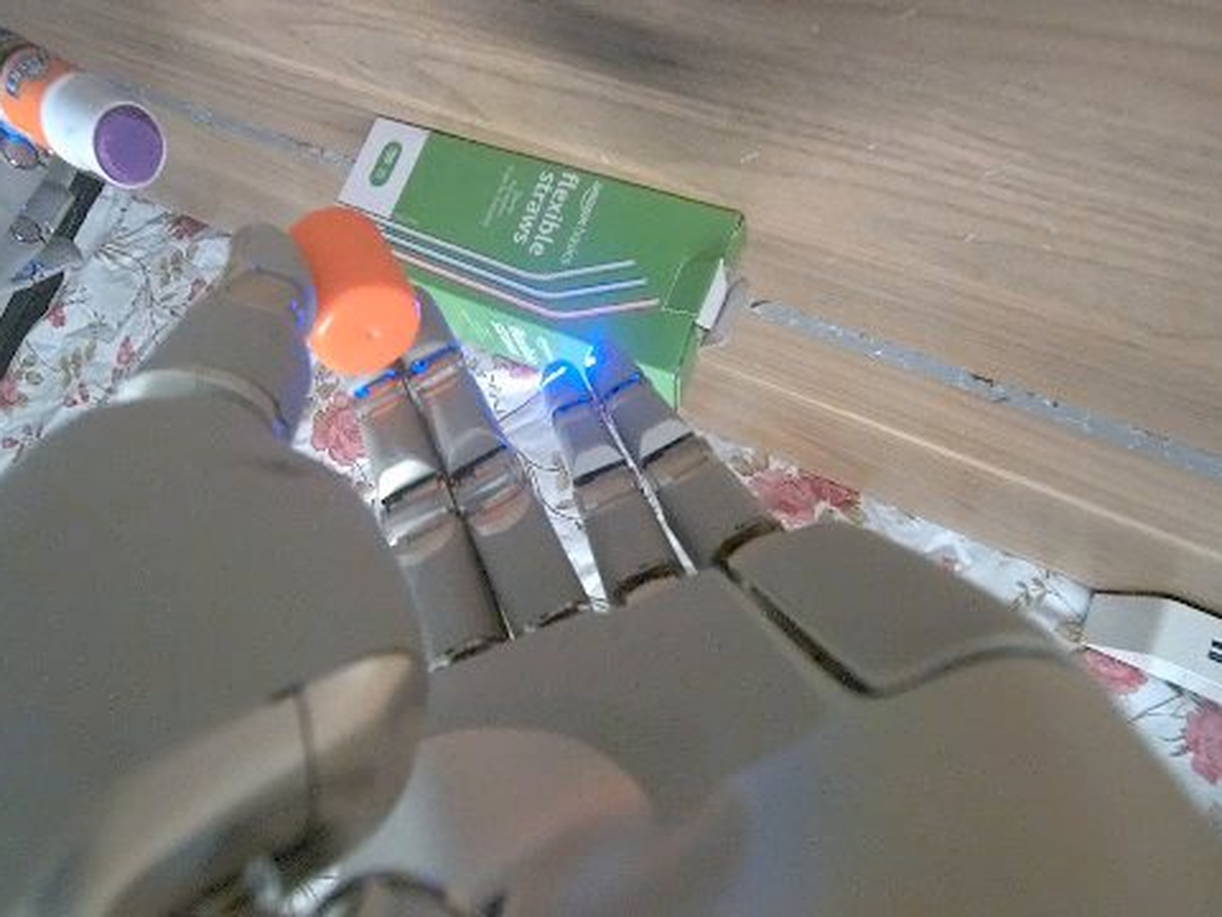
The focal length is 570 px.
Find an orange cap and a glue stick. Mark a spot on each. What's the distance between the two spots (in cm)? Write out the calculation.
Orange cap: pixel (367, 319), depth ≈ 13.1 cm
Glue stick: pixel (57, 103), depth ≈ 17.4 cm
Difference in the image plane ≈ 12.9 cm
Depth difference = 17.4 - 13.1 = 4.3 cm
Distance = √(difference in the image plane² + depth difference²) = √(12.9² + 4.3²) = 13.6 cm
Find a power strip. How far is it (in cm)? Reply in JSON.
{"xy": [1182, 645], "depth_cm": 41.2}
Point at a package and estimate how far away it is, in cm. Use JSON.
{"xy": [561, 255], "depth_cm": 25.8}
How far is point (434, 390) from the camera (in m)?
0.138
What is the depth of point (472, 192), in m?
0.275
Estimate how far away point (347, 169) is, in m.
0.376
